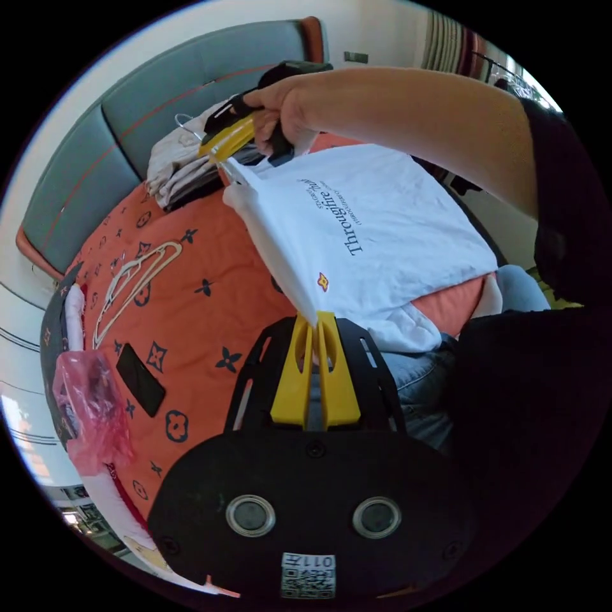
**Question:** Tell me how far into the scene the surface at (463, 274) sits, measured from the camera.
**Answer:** approx. 342 millimeters

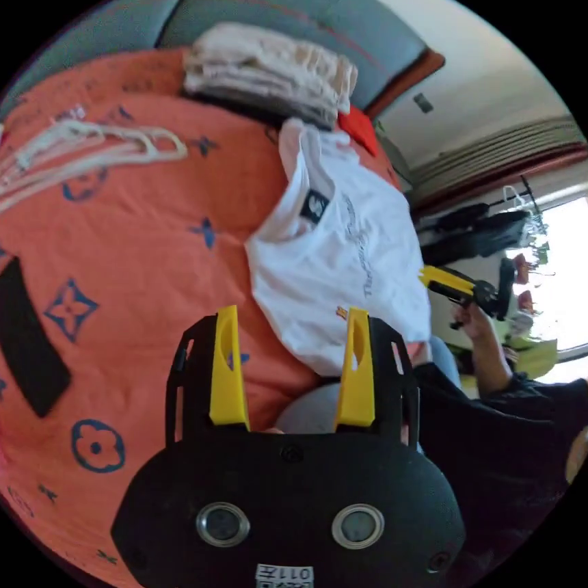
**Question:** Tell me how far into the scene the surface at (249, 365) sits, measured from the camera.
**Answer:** approx. 235 millimeters

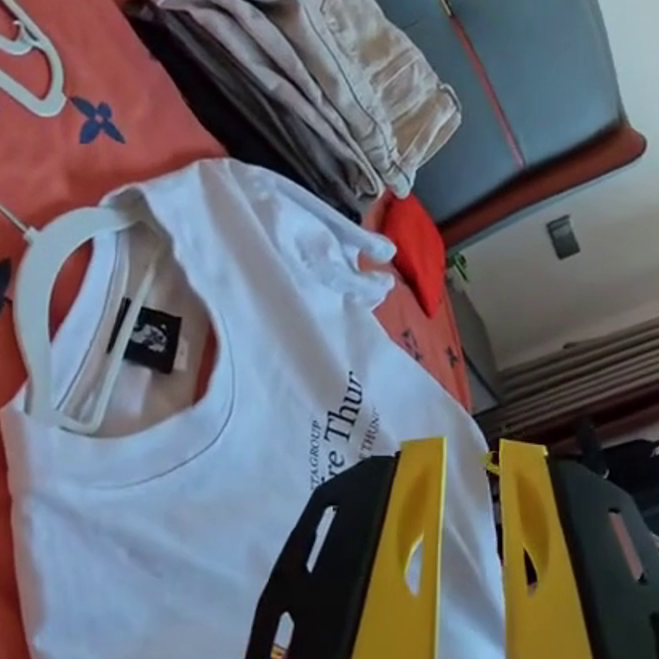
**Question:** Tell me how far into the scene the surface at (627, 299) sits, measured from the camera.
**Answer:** approx. 1778 millimeters

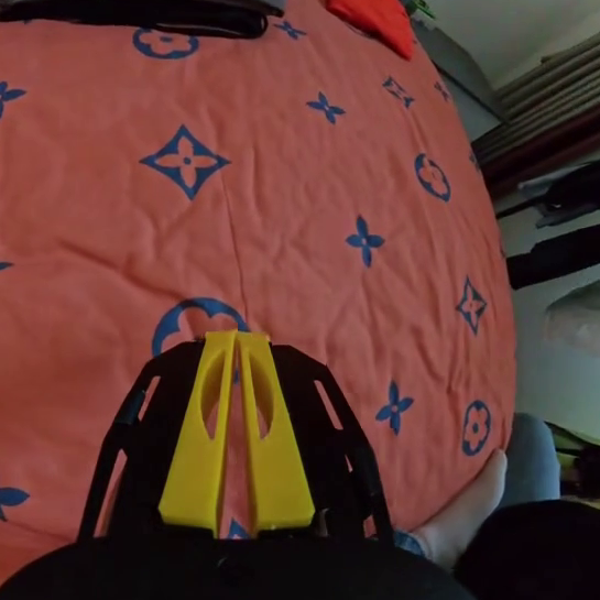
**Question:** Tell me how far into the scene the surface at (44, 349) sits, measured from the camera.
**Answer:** approx. 173 millimeters

